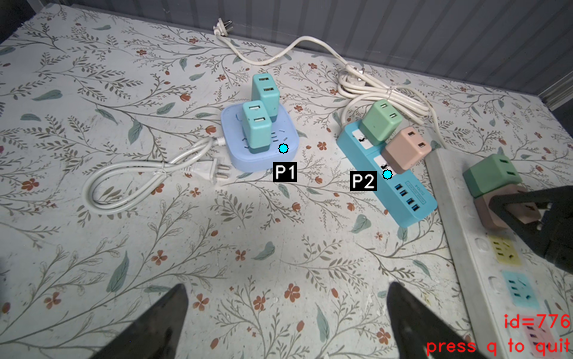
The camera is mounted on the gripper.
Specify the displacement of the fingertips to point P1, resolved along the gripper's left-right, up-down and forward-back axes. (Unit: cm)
Left: 0.1cm, up: 0.2cm, forward: 19.5cm.
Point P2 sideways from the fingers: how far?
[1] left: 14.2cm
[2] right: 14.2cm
[2]
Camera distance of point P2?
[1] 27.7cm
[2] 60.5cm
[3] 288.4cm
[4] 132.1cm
[1]
